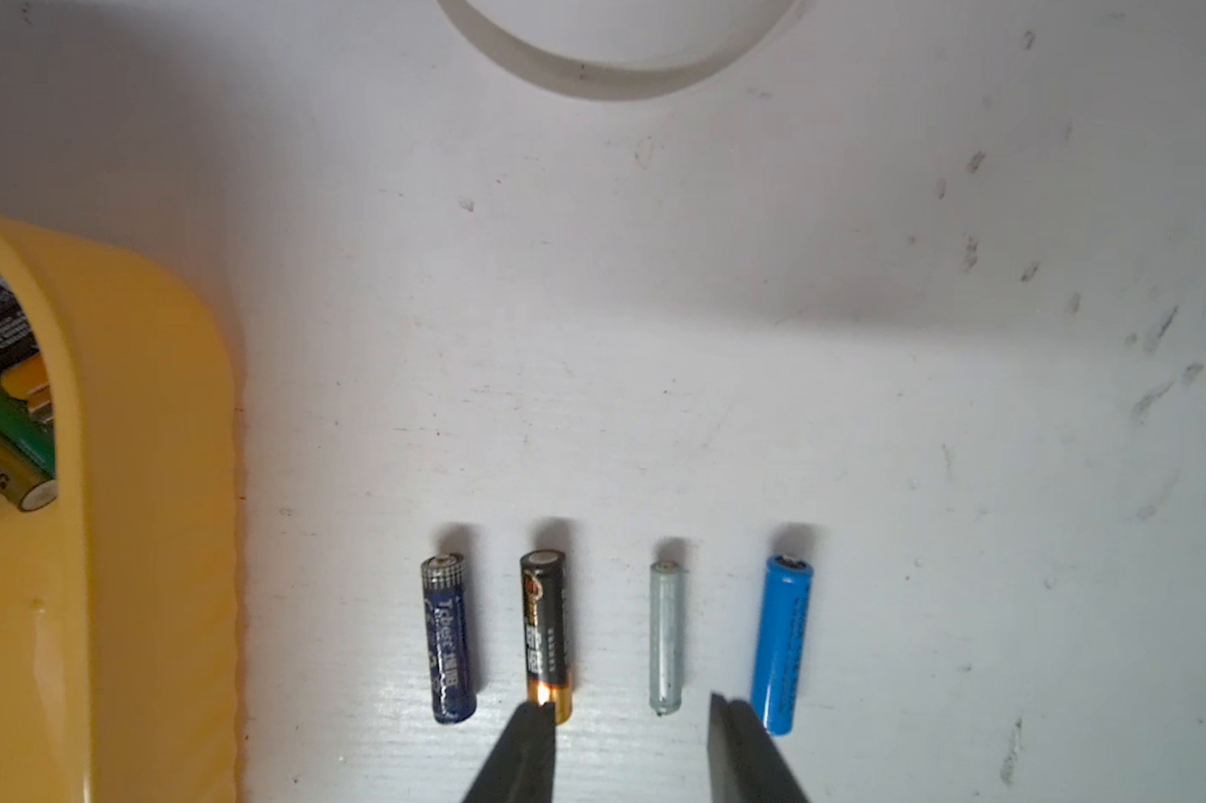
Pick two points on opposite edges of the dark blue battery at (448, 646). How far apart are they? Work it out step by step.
True size ≈ 4.9 cm
Opposite edges: (441, 555), (455, 722)
Size in the image = √((455 - 441)² + (722 - 555)²) = 168 px
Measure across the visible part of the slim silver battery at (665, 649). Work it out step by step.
True size ≈ 4.5 cm
Opposite edges: (664, 714), (667, 561)
Size in the image = √((667 - 664)² + (714 - 561)²) = 153 px
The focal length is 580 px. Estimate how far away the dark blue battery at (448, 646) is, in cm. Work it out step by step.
Depth = focal length · true size / size in the image = 580 · 4.9 / 168 = 16.9 cm
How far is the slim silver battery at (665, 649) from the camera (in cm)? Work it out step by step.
Depth = focal length · true size / size in the image = 580 · 4.5 / 153 = 17.1 cm
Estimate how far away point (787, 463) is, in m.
0.180
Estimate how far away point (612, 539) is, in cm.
18.4
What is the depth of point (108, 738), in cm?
13.7
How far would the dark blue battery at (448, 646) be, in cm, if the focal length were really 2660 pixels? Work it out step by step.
Depth = focal length · true size / size in the image = 2660 · 4.9 / 168 = 77.6 cm
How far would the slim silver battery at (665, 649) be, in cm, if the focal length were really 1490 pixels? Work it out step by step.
Depth = focal length · true size / size in the image = 1490 · 4.5 / 153 = 43.8 cm
